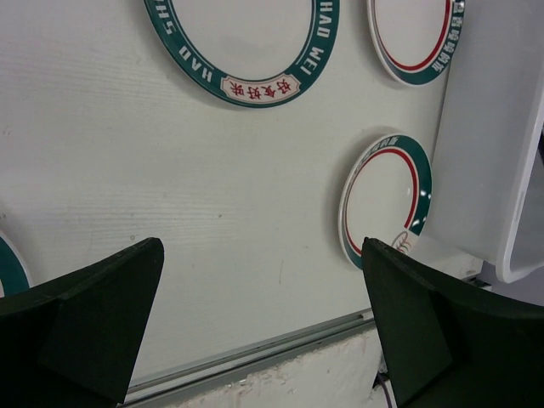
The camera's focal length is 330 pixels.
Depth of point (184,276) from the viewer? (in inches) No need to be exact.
about 13 in

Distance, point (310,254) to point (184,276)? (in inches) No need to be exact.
about 6 in

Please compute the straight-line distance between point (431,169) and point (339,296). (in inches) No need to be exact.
about 10 in

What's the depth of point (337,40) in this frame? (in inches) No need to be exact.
about 15 in

